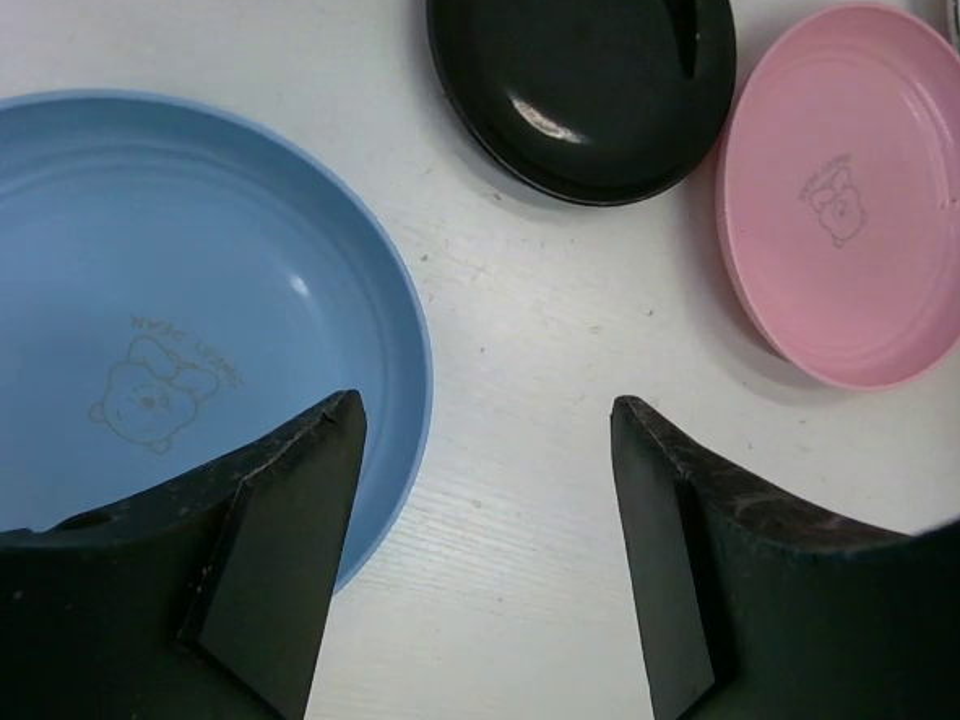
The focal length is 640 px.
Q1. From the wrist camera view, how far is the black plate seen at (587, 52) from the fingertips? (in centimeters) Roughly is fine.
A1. 20

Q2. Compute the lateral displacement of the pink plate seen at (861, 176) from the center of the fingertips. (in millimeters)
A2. 203 right

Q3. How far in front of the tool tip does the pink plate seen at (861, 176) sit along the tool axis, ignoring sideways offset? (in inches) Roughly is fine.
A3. 8

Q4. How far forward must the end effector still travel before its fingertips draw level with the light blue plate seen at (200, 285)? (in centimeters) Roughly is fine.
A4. 8

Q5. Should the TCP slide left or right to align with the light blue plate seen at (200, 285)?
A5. left

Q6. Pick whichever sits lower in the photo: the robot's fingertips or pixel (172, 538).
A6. pixel (172, 538)

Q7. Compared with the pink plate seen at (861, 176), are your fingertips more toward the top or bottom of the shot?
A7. bottom

